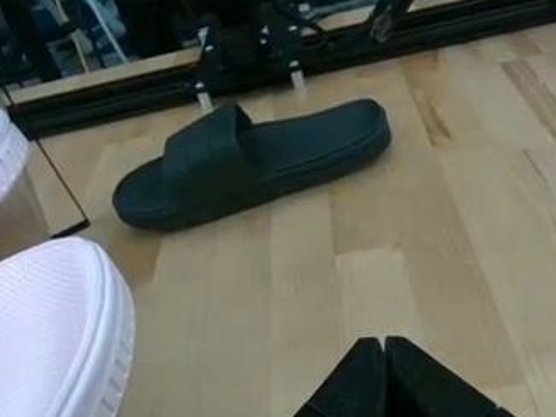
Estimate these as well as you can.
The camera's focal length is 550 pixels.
Give an estimate of the overall length of the black slide. Answer in cm. Roughly is fine. Answer: 23 cm.
Do you know how wide the black slide is, in cm? Roughly is fine. Answer: 8 cm.
